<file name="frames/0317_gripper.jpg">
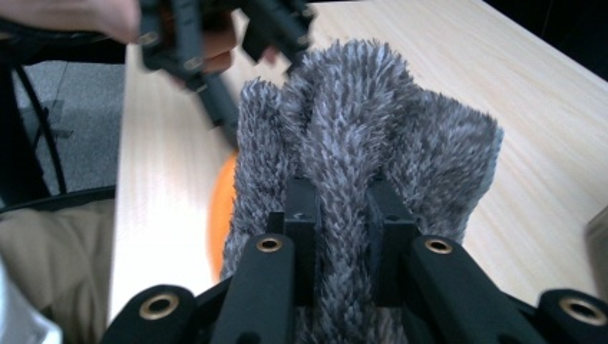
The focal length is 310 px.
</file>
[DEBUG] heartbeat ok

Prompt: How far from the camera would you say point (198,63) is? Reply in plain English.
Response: About 0.153 m.

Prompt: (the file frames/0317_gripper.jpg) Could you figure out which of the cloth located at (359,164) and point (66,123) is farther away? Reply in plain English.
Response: Point (66,123), it's more distant.

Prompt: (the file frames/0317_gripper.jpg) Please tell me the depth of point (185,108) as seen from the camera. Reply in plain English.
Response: I'd say 0.318 m.

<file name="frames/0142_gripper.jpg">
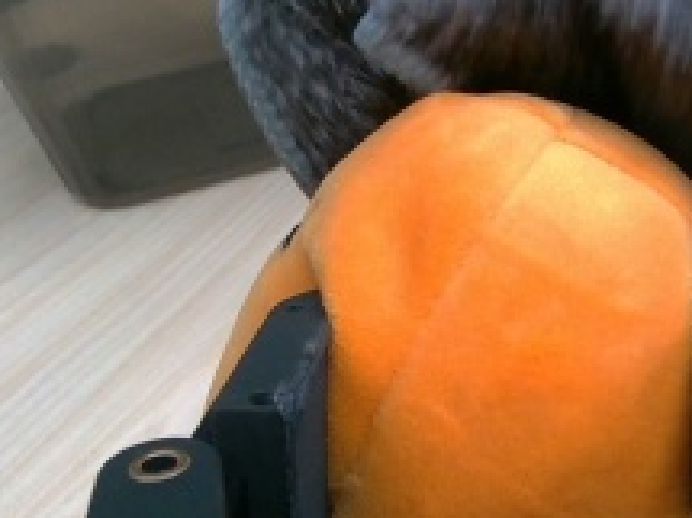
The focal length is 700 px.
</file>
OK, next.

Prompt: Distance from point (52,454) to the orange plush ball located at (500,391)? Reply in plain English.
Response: Around 0.210 m, point to point.

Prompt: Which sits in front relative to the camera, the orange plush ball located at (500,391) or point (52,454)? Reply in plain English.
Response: It's the orange plush ball located at (500,391).

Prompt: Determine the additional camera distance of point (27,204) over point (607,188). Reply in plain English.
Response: Estimated 0.271 m.

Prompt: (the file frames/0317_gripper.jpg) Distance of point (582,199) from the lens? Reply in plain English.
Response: Roughly 0.282 m.

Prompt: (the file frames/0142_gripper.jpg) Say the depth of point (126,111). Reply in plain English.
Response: 0.316 m from the camera.

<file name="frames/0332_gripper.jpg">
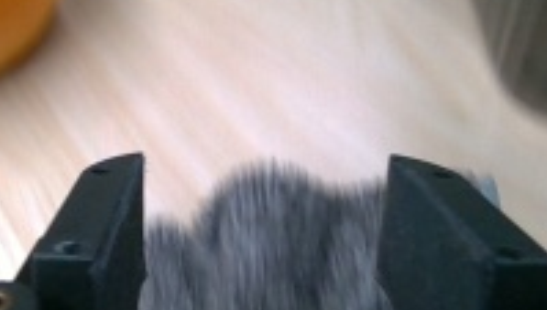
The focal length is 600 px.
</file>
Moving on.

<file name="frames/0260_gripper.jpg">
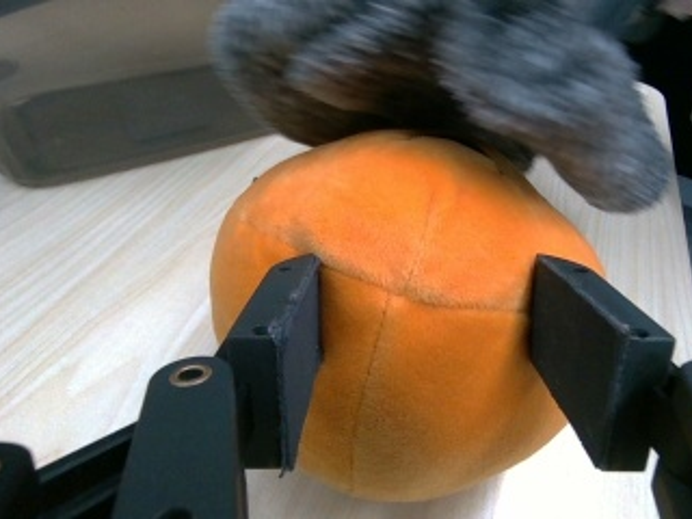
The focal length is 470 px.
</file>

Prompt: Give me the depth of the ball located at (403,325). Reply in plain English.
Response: About 0.088 m from the camera.

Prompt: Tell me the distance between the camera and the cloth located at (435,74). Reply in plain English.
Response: I'd say 0.118 m.

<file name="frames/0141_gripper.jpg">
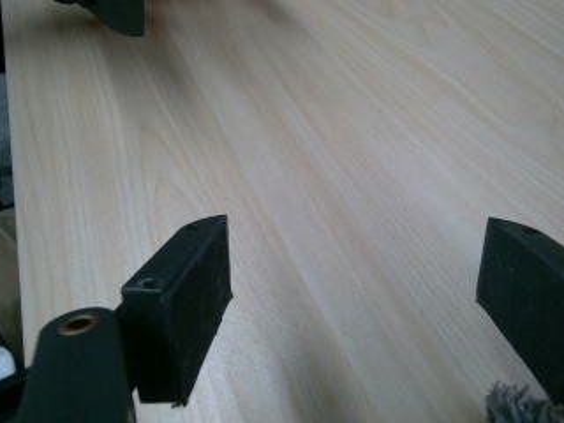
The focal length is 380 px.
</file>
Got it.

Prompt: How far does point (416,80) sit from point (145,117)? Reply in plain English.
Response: approx 0.151 m

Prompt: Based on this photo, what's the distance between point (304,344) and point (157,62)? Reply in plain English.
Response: approx 0.199 m

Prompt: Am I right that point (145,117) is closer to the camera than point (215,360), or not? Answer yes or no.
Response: No.

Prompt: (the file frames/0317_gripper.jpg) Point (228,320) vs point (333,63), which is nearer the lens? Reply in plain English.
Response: Point (228,320), by the look of it.

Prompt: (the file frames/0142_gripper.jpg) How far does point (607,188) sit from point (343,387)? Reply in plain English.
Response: Straight line: 0.042 m.

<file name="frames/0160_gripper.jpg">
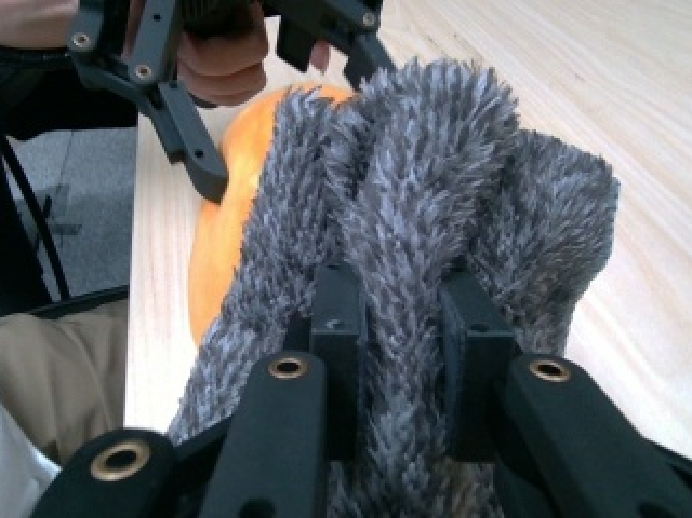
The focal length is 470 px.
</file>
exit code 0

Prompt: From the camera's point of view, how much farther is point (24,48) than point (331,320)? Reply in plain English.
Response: The gap is 0.202 m.

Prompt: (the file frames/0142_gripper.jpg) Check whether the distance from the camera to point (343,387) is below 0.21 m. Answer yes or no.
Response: Yes.

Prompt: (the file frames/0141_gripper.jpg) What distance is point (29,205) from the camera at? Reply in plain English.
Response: Its depth is about 0.195 m.

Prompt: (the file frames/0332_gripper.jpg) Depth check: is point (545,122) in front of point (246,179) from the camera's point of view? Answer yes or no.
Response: No.

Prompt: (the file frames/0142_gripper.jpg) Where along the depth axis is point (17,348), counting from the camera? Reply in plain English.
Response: 0.287 m, roughly.

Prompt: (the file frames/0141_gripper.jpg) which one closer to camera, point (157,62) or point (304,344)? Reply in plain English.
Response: Point (304,344) is nearer.

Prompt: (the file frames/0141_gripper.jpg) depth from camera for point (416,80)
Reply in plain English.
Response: Around 0.204 m.

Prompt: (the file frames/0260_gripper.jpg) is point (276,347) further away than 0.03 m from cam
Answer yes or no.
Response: Yes.

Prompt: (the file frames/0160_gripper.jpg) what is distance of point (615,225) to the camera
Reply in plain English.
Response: It's 0.264 m away.

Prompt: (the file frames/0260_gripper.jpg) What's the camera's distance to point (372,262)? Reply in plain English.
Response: Depth: 0.092 m.

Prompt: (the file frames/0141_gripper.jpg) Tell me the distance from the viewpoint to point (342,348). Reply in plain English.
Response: Maybe 0.133 m.

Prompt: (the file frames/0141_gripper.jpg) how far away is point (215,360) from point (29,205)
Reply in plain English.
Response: I'd say 0.126 m.

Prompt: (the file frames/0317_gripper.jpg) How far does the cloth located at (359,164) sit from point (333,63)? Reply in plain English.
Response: They're about 0.030 m apart.

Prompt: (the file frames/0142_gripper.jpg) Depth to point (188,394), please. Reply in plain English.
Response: 0.261 m from the camera.

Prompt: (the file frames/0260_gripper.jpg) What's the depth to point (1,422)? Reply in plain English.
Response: Looks like 0.183 m.

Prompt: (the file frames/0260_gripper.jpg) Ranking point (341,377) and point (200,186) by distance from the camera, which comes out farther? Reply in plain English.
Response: I'd go with point (200,186).

